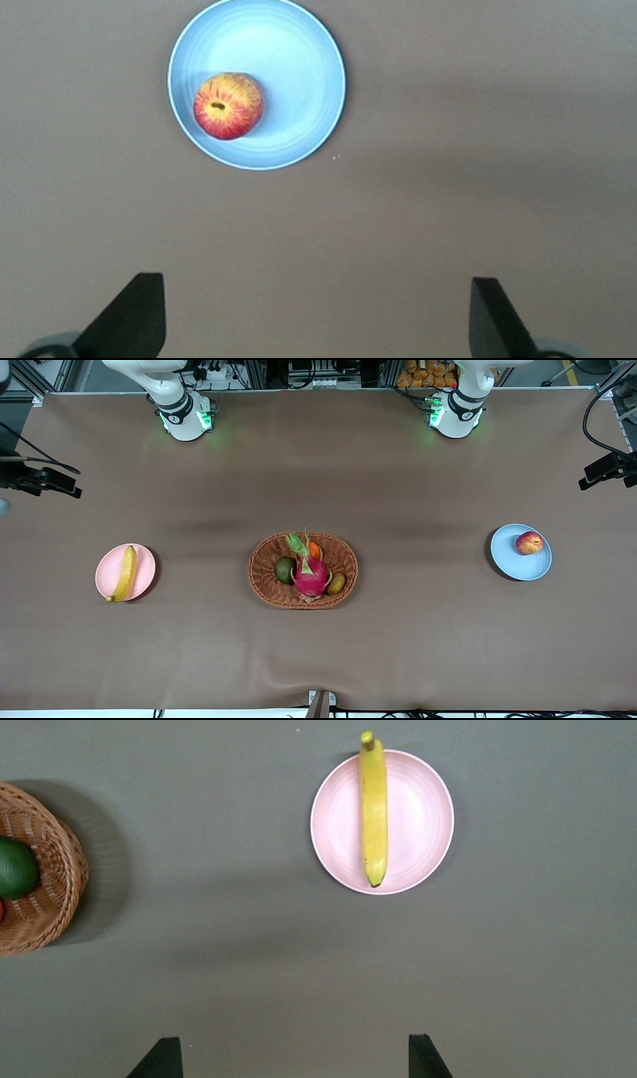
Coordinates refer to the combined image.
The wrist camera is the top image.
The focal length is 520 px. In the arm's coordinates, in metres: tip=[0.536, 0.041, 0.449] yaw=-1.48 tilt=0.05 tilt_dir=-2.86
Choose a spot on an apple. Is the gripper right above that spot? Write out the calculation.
Apple: at (227, 106)
Spot straight below the gripper: (339, 111)
Gap right in the image ≈ -0.117 m
Gap up in the image ≈ 0.014 m
Image right, in the arm's axes = (cos(yaw), sin(yaw)) = (cos(-1.48), sin(-1.48)) = (0.091, -0.996)
Image up, in the arm's axes = (-sin(yaw), cos(yaw)) = (0.996, 0.091)
Move = gap right × image right + gap up × image up = -0.117 × (0.091, -0.996) + 0.014 × (0.996, 0.091) = (0.003, 0.118) m
Goal = tip + move = (0.536, 0.041) + (0.003, 0.118) = (0.539, 0.159) m
Length of the move = √(0.003² + 0.118²) = 0.118 m
Lined up (within 0.02 m)? 0.118 ≥ 0.02, so no
